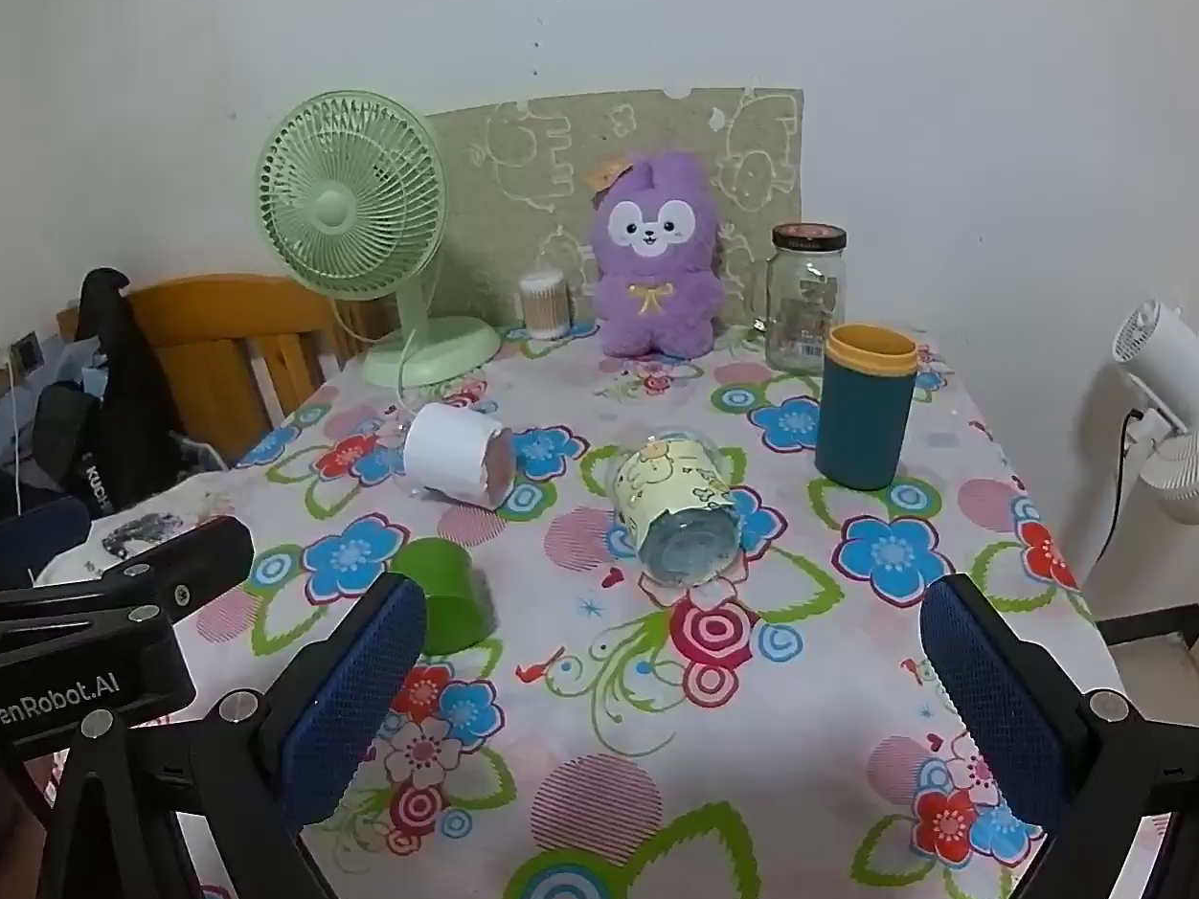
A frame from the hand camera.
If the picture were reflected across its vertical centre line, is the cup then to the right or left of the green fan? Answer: left
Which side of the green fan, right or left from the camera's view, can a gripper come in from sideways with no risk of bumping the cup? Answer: left
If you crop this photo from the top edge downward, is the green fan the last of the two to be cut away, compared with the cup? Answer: no
